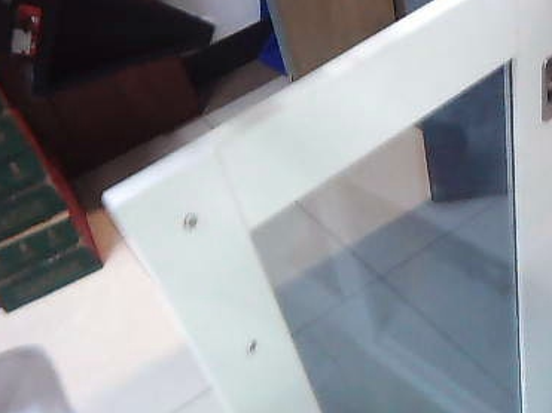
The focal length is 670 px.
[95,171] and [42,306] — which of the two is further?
[95,171]

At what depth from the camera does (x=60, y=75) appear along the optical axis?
0.945ft

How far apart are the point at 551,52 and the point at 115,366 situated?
1.183 m

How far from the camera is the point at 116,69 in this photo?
11.89 inches

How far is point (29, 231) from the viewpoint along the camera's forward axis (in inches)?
62.81

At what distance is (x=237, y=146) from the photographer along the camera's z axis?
0.412m

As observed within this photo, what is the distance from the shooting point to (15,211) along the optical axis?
1.564 meters

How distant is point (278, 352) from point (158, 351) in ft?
3.319

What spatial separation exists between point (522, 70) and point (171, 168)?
306 mm

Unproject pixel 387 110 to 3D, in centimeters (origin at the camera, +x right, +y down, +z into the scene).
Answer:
(7.8, -6.7, 47.0)

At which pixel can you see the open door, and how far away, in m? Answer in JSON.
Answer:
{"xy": [392, 324], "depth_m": 0.625}

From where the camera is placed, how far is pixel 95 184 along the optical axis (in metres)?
2.002

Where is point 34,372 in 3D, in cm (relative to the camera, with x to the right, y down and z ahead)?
(-17.8, 12.3, 51.2)

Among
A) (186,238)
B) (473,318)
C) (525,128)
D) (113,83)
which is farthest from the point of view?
(113,83)

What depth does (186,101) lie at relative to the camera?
2137mm

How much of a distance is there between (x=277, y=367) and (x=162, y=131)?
66.29 inches

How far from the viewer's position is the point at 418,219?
57.4 cm
